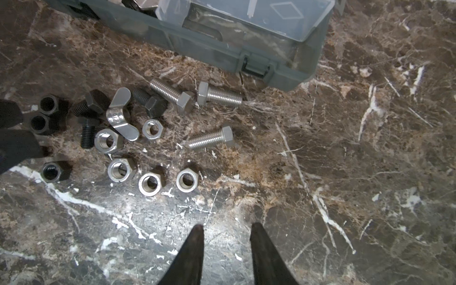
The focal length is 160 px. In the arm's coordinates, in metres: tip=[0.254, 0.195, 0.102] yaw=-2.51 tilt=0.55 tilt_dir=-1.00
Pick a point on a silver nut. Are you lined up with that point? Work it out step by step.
Silver nut: at (122, 166)
Spot straight below the gripper: (224, 195)
Offset right in the image ~ -0.116 m
Offset up in the image ~ 0.031 m
Image right, in the arm's axes = (cos(yaw), sin(yaw)) = (cos(-2.51), sin(-2.51)) = (-0.807, -0.590)
Image up, in the arm's axes = (-sin(yaw), cos(yaw)) = (0.590, -0.807)
Move = offset right * image right + offset up * image up = -0.116 * (-0.807, -0.590) + 0.031 * (0.590, -0.807) = (0.112, 0.043) m
New position = tip + move = (0.254, 0.195) + (0.112, 0.043) = (0.366, 0.238) m
Distance to move = sqrt(0.112**2 + 0.043**2) = 0.120 m
Lined up (within 0.02 m)? 0.120 >= 0.02, so no
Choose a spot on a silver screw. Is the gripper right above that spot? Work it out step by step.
Silver screw: at (200, 141)
Spot straight below the gripper: (224, 195)
Offset right in the image ~ -0.028 m
Offset up in the image ~ 0.056 m
Image right, in the arm's axes = (cos(yaw), sin(yaw)) = (cos(-2.51), sin(-2.51)) = (-0.807, -0.590)
Image up, in the arm's axes = (-sin(yaw), cos(yaw)) = (0.590, -0.807)
Move = offset right * image right + offset up * image up = -0.028 * (-0.807, -0.590) + 0.056 * (0.590, -0.807) = (0.056, -0.029) m
New position = tip + move = (0.254, 0.195) + (0.056, -0.029) = (0.310, 0.166) m
Distance to move = sqrt(0.056**2 + (-0.029)**2) = 0.063 m
Lined up (within 0.02 m)? 0.063 >= 0.02, so no
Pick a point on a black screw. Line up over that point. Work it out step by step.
Black screw: at (89, 123)
Spot straight below the gripper: (224, 195)
Offset right in the image ~ -0.144 m
Offset up in the image ~ 0.073 m
Image right, in the arm's axes = (cos(yaw), sin(yaw)) = (cos(-2.51), sin(-2.51)) = (-0.807, -0.590)
Image up, in the arm's axes = (-sin(yaw), cos(yaw)) = (0.590, -0.807)
Move = offset right * image right + offset up * image up = -0.144 * (-0.807, -0.590) + 0.073 * (0.590, -0.807) = (0.159, 0.026) m
New position = tip + move = (0.254, 0.195) + (0.159, 0.026) = (0.413, 0.221) m
Distance to move = sqrt(0.159**2 + 0.026**2) = 0.161 m
Already lined up (within 0.02 m)? 0.161 >= 0.02, so no
